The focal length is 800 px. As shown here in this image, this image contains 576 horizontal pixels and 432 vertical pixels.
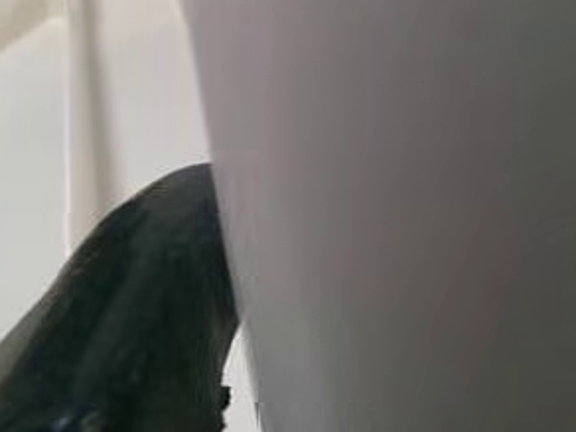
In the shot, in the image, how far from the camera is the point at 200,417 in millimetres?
73

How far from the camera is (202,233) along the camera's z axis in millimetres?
75

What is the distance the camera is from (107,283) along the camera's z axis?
0.07m

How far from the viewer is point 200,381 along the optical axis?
0.07m

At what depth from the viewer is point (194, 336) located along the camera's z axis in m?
0.07

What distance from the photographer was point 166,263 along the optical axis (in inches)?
2.84
